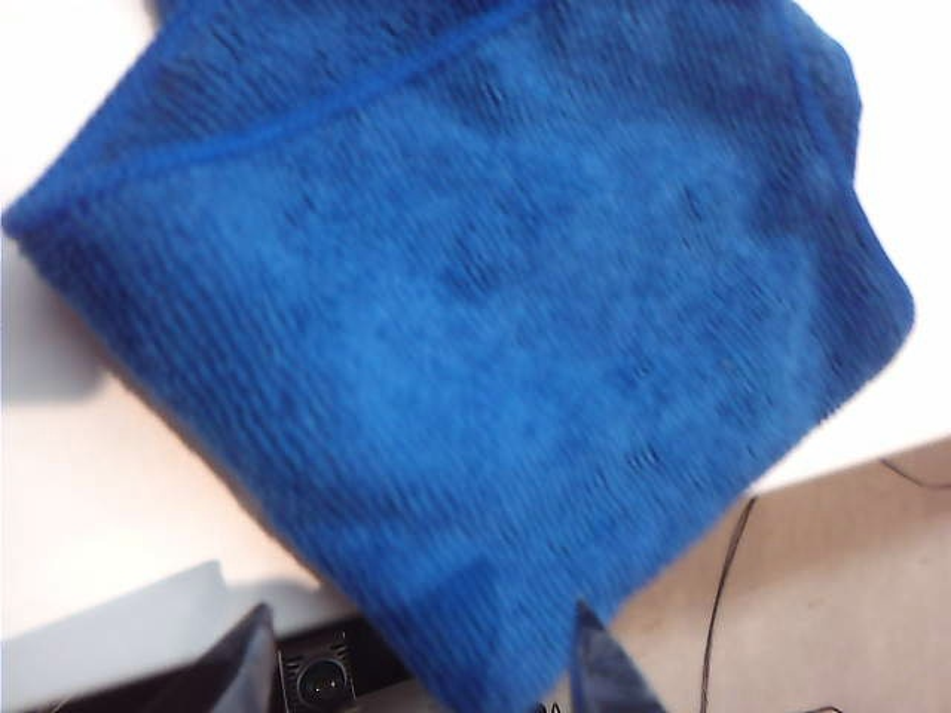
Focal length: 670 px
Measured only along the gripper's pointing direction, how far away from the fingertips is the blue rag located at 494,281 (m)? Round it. 0.06
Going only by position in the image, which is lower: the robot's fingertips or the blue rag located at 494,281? the robot's fingertips
